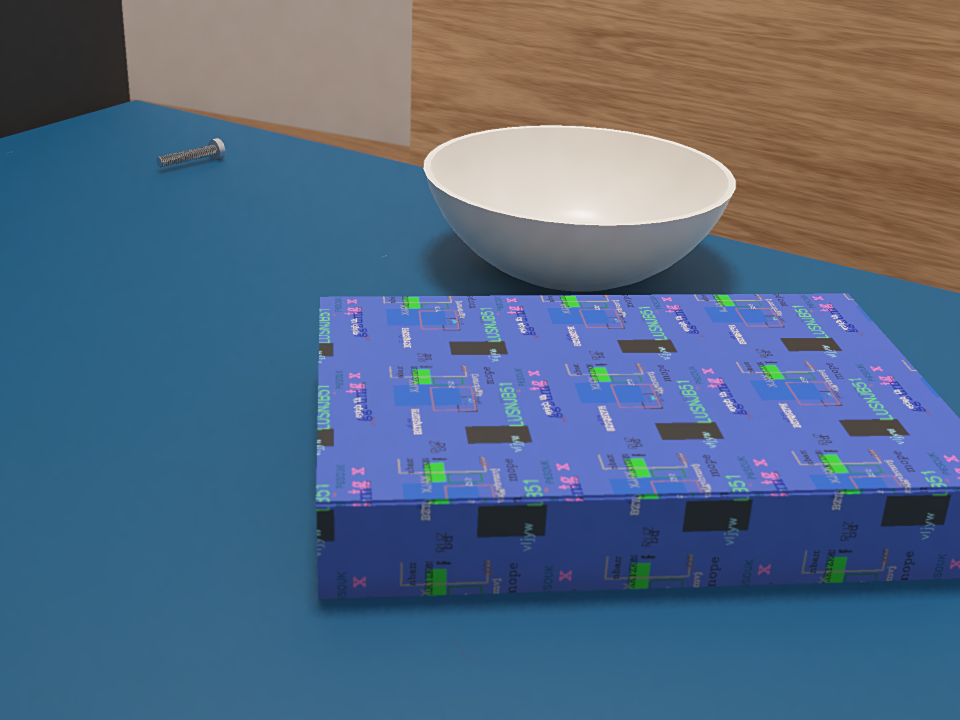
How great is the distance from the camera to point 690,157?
60.4 centimetres

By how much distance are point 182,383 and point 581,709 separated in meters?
0.22

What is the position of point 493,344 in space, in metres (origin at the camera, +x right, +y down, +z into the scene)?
(0.005, -0.005, 0.439)

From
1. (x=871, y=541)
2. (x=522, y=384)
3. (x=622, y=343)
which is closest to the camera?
(x=871, y=541)

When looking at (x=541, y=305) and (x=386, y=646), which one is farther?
(x=541, y=305)

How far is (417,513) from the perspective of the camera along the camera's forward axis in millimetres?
351

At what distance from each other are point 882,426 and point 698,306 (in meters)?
0.10

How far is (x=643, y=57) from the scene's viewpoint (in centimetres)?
97.3

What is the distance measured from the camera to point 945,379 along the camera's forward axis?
1.642 ft

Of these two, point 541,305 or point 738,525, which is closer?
point 738,525

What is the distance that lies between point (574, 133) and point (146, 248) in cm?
21.3

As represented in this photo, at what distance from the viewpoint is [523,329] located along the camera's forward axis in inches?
17.75

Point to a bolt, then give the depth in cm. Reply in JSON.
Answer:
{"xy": [194, 154], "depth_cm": 69.4}

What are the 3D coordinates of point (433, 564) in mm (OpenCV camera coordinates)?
(-13, 58, 360)

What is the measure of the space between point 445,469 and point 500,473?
16mm

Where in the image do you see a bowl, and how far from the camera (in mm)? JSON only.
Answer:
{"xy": [577, 192], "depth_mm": 629}

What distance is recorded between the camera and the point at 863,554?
1.227 feet

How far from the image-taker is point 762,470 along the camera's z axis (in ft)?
1.22

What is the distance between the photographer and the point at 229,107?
145.29 inches
